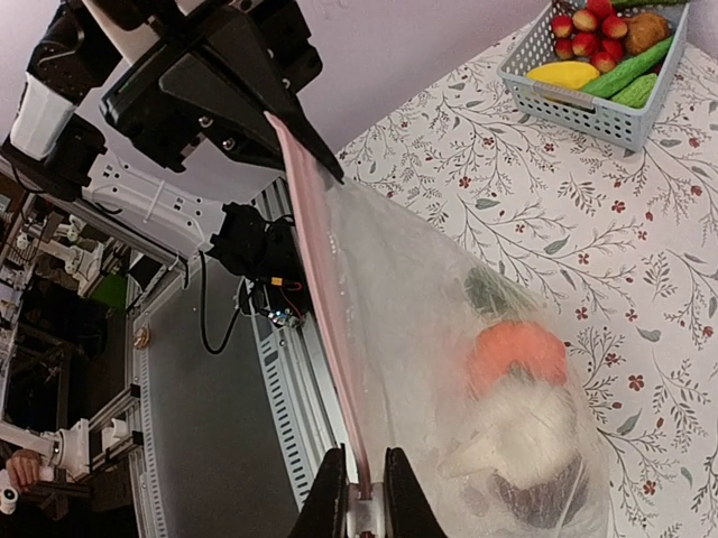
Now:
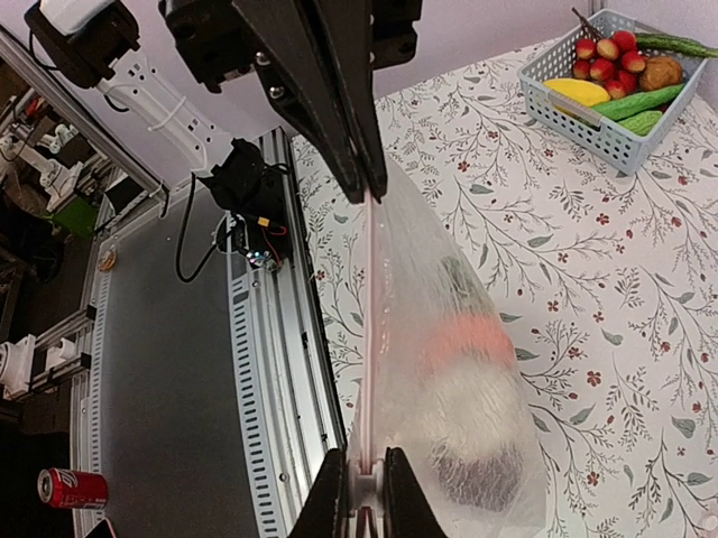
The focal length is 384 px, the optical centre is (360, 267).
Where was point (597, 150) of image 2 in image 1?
[598, 133]
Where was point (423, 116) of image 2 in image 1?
[415, 136]
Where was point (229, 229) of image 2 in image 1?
[249, 290]
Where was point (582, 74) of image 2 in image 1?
[566, 54]
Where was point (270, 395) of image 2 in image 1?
[314, 451]
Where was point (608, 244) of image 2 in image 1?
[629, 233]
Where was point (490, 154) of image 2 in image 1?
[490, 162]
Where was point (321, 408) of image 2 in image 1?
hidden
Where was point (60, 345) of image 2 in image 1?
[112, 425]
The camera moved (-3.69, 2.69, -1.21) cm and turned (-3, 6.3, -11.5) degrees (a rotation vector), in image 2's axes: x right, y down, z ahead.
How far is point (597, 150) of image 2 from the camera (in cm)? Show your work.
In image 1: (598, 133)
Lens distortion: too large to triangulate
Estimated depth ≈ 43.8 cm
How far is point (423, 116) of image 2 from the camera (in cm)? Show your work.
In image 1: (415, 136)
Lens distortion: too large to triangulate
Estimated depth ≈ 59.5 cm
